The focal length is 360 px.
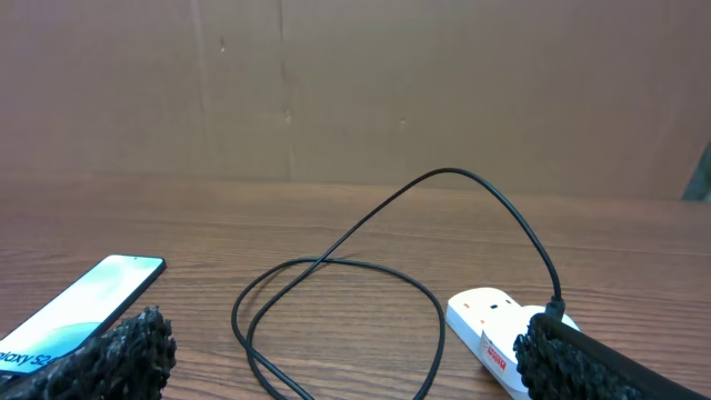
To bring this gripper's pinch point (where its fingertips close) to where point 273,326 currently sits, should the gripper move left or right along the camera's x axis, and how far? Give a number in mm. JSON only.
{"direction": "left", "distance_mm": 73}

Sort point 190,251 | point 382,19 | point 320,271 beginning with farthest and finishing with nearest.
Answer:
point 382,19 → point 190,251 → point 320,271

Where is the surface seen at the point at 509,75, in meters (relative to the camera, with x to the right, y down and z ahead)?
(0.239, -0.188, 0.546)

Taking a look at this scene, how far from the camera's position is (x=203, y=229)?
0.495m

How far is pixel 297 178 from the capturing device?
0.650 meters

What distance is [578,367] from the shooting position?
0.074 meters

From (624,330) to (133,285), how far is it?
0.489 metres

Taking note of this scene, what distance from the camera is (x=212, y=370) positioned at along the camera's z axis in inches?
11.56

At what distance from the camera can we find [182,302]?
36.4 centimetres

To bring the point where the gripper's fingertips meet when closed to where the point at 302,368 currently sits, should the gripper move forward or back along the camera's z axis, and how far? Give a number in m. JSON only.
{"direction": "forward", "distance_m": 0.202}

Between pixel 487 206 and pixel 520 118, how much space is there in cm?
15.0

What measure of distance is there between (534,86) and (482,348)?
17.08 inches

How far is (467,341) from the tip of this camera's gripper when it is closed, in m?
0.260

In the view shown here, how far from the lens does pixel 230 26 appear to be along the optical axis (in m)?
0.558

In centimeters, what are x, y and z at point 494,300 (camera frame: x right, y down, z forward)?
(13.3, 9.5, 33.4)

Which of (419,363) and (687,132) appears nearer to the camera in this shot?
(419,363)

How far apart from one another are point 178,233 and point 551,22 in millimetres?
602

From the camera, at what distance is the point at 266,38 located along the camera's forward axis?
0.560 meters

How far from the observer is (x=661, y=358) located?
0.308m

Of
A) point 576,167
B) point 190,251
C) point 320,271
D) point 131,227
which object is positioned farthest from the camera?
point 576,167

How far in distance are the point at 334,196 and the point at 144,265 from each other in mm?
290

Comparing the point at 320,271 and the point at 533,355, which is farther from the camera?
the point at 320,271

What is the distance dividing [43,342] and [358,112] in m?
0.477

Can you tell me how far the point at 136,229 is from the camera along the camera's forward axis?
0.494m

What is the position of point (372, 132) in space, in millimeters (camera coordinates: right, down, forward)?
(34, -110, 604)

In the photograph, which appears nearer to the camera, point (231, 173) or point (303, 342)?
point (303, 342)

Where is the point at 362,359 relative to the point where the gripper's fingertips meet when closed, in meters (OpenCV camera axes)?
(0.009, 0.102, 0.210)
